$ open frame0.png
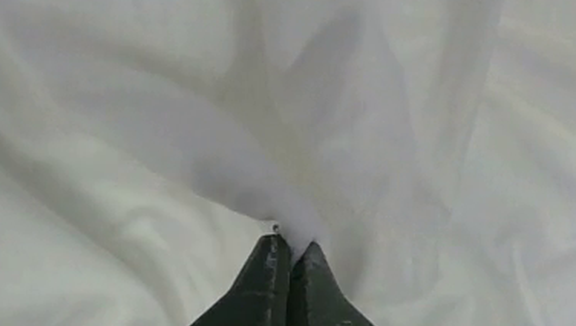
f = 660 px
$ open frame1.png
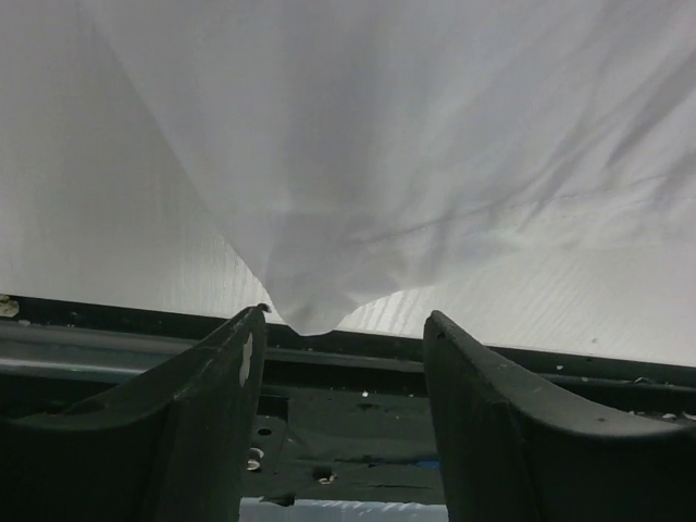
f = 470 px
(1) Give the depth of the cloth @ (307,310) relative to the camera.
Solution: 17.9 centimeters
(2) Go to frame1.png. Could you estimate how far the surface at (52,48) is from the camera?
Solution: 10.9 centimeters
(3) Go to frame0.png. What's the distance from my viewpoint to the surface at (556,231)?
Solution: 24.6 centimeters
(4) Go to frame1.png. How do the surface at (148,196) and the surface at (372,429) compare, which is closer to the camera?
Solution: The surface at (148,196)
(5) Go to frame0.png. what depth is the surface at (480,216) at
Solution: 23.2 centimeters
